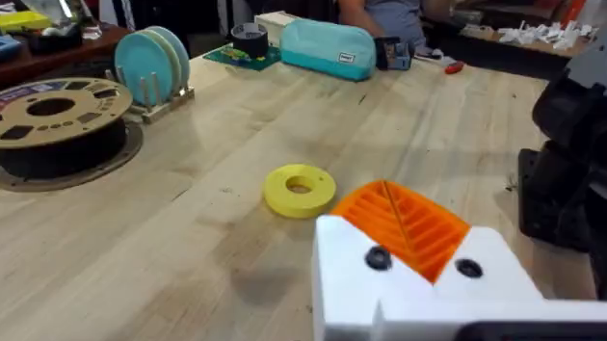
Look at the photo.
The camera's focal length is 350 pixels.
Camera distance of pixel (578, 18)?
Roughly 1.473 metres

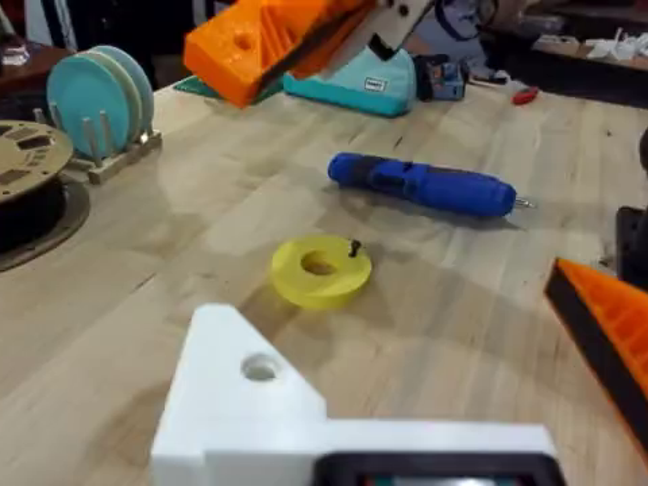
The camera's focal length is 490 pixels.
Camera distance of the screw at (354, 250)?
Roughly 0.440 metres

